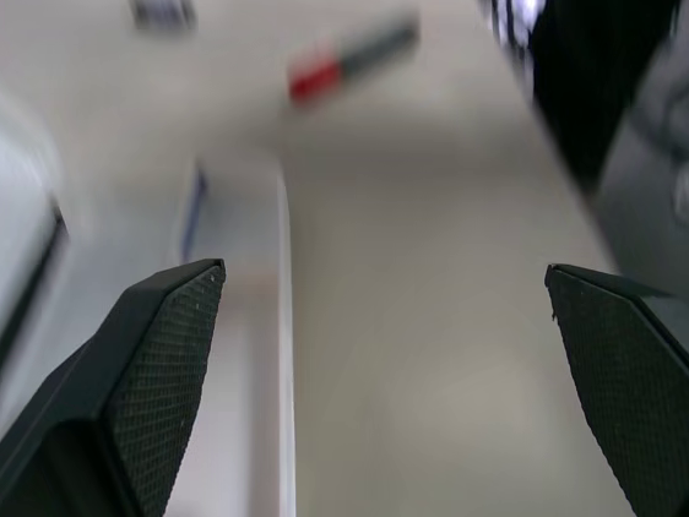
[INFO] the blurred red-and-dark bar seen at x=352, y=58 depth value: 11.7 in
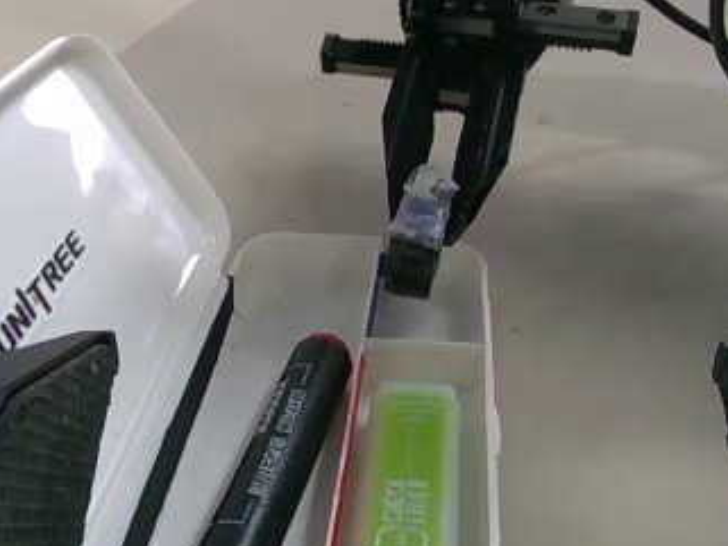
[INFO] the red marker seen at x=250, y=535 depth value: 8.5 in
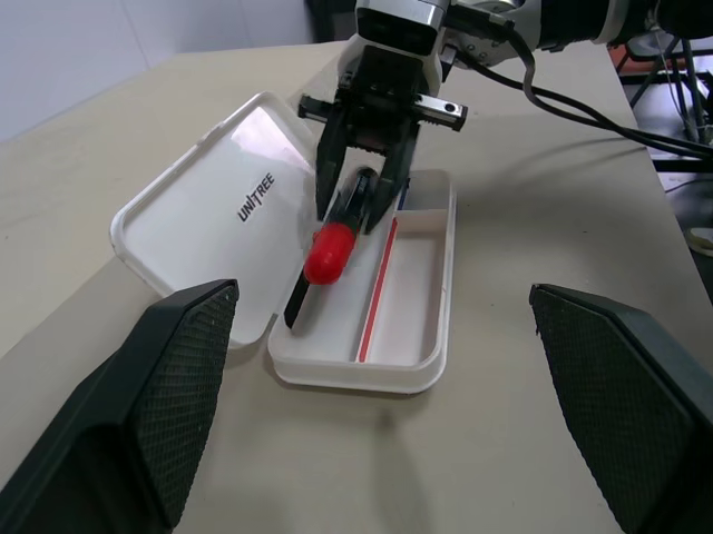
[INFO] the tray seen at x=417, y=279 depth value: 10.1 in
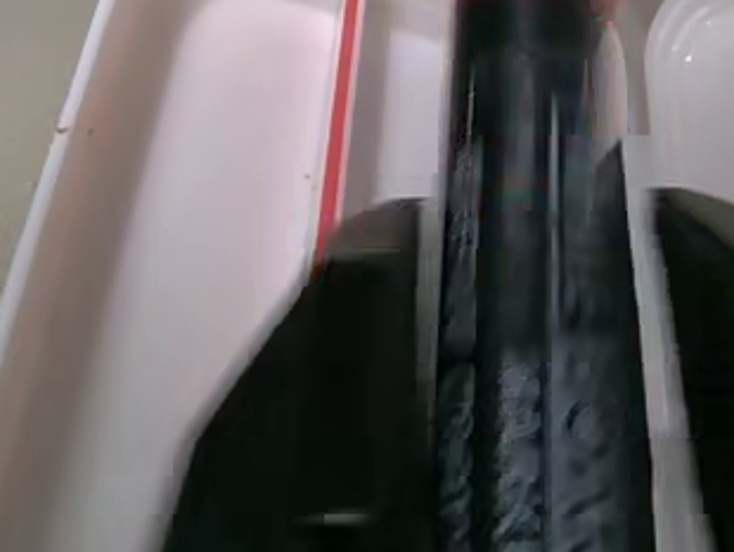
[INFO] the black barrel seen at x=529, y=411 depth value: 3.2 in
